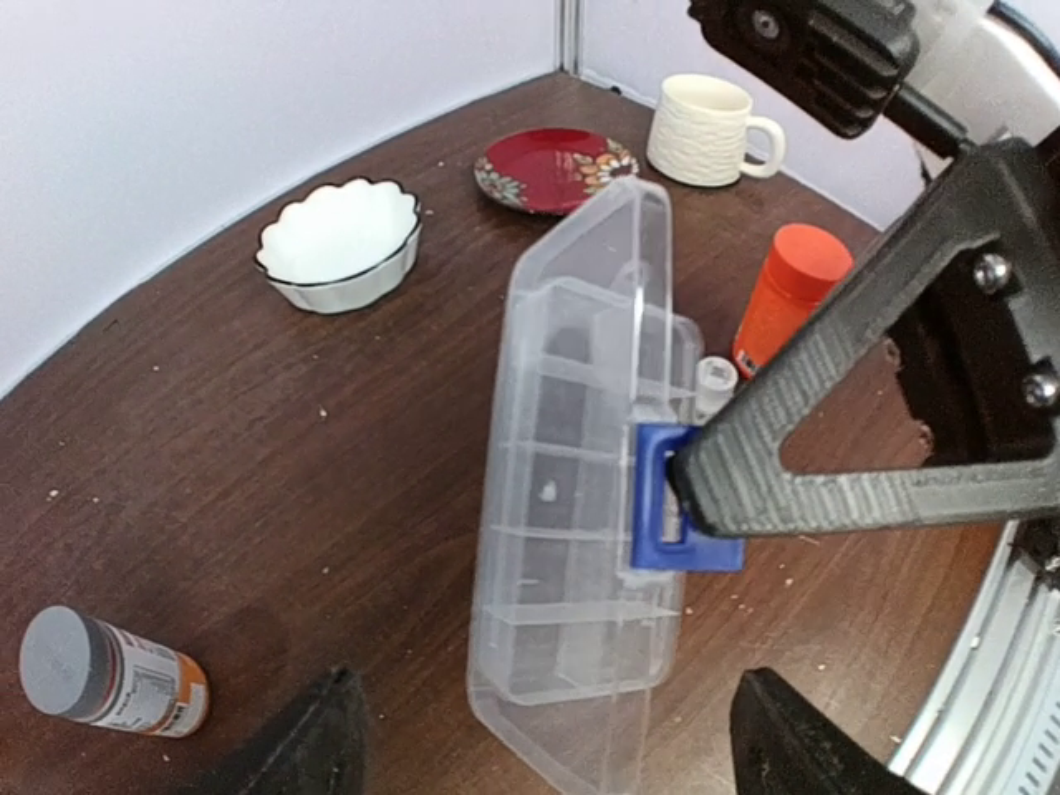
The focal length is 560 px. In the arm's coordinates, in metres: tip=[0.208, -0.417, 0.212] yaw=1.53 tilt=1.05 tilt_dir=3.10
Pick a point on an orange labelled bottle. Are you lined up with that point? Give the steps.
Orange labelled bottle: at (807, 260)
Where the gripper would land if it went straight down: (546, 741)
Offset right in the picture ≈ 0.151 m
Offset up in the picture ≈ 0.232 m
Picture right, in the arm's axes = (cos(yaw), sin(yaw)) = (cos(1.53), sin(1.53)) = (0.041, 0.999)
Picture up, in the arm's axes = (-sin(yaw), cos(yaw)) = (-0.999, 0.041)
Move = offset right × picture right + offset up × picture up = 0.151 × (0.041, 0.999) + 0.232 × (-0.999, 0.041) = (-0.226, 0.160) m
New position = tip + move = (0.208, -0.417) + (-0.226, 0.160) = (-0.018, -0.257) m
Distance to move = √((-0.226)² + 0.160²) = 0.277 m
Lined up (within 0.02 m)? 0.277 ≥ 0.02, so no
